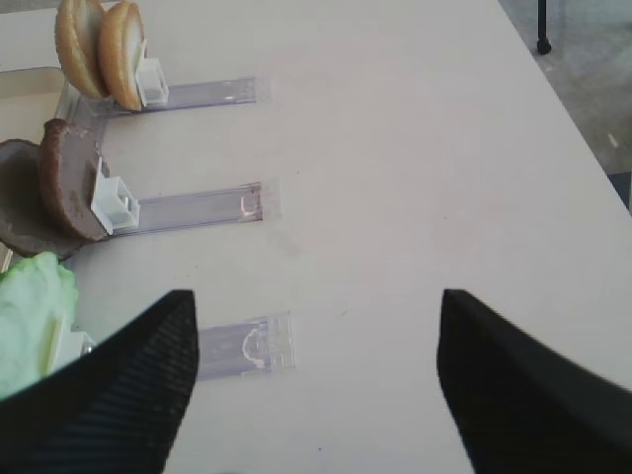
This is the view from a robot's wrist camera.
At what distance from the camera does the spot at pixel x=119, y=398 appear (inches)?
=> ~3.0 inches
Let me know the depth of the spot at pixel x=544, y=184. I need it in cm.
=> ~38.3 centimeters
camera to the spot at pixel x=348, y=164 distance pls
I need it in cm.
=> ~39.5 centimeters
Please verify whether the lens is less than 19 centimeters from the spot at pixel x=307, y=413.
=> no
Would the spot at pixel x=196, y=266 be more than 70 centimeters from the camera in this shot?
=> no
